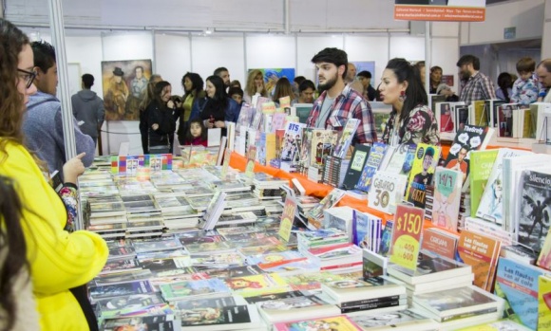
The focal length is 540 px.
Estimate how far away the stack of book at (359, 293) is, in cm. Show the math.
Opposite edges: (324, 296), (406, 291)
True span ≈ 28.9 cm
Apparent span = √((406 − 324)² + (296 − 291)²) = 82 px
Depth = focal length × true span / apparent span = 540 × 28.9 / 82 = 190.3 cm
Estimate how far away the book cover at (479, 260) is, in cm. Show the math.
Opposite edges: (485, 235), (474, 285)
True span ≈ 19.2 cm
Apparent span = √((485 − 474)² + (285 − 235)²) = 51 px
Depth = focal length × true span / apparent span = 540 × 19.2 / 51 = 203.3 cm
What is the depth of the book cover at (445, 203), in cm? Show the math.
Opposite edges: (449, 169), (443, 228)
True span ≈ 26.7 cm
Apparent span = √((449 − 443)² + (228 − 169)²) = 59 px
Depth = focal length × true span / apparent span = 540 × 26.7 / 59 = 244.4 cm
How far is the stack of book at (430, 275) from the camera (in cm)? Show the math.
Opposite edges: (392, 278), (468, 265)
True span ≈ 28.3 cm
Apparent span = √((468 − 392)² + (278 − 265)²) = 77 px
Depth = focal length × true span / apparent span = 540 × 28.3 / 77 = 198.5 cm
